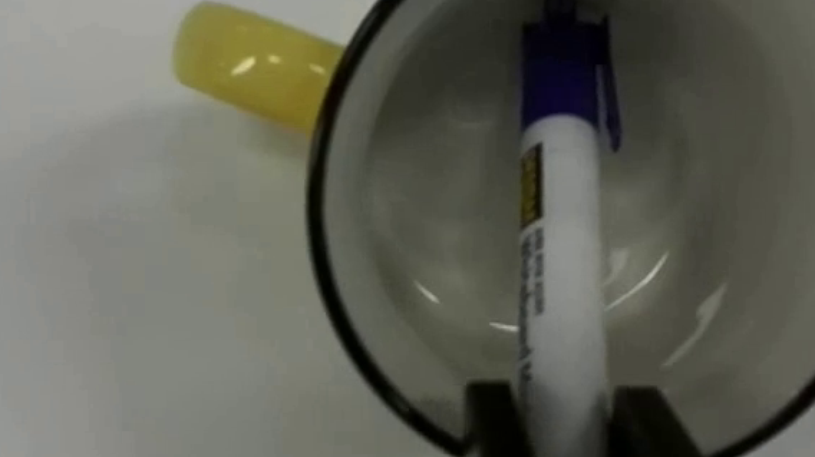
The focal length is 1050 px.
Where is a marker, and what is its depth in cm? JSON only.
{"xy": [568, 82], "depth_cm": 19.7}
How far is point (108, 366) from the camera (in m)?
0.26
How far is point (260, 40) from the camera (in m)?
0.18
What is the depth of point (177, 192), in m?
0.25
